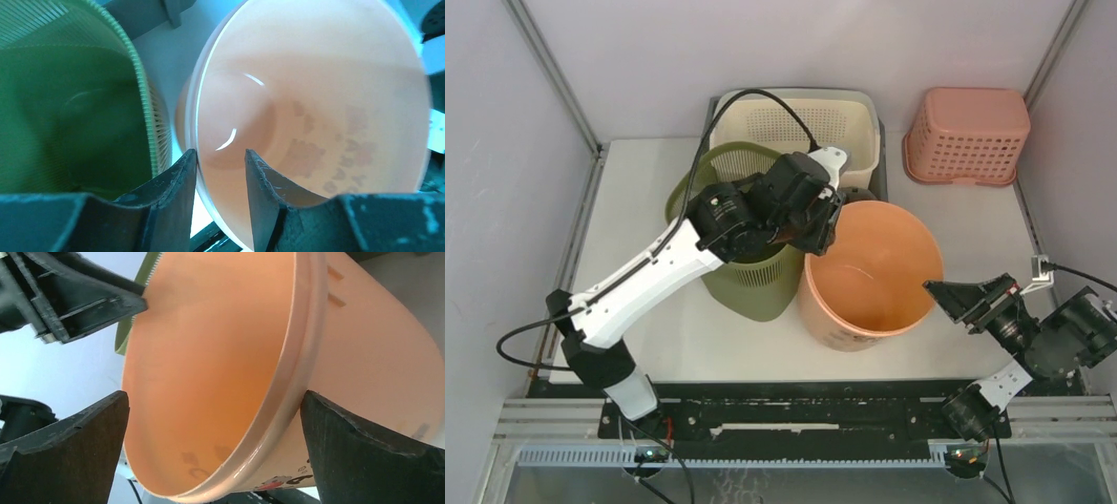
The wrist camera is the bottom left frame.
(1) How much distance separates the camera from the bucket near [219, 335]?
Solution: 29.5 cm
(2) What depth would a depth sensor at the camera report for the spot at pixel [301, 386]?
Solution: 14.0 cm
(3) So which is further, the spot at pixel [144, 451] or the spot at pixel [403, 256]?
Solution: the spot at pixel [403, 256]
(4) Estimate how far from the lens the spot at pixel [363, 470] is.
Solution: 8.9 cm
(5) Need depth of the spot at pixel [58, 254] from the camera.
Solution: 28.2 cm
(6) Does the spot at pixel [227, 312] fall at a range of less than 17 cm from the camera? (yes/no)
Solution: no
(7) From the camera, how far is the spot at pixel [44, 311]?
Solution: 25.6 cm
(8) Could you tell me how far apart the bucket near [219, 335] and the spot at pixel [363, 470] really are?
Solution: 22.3 cm
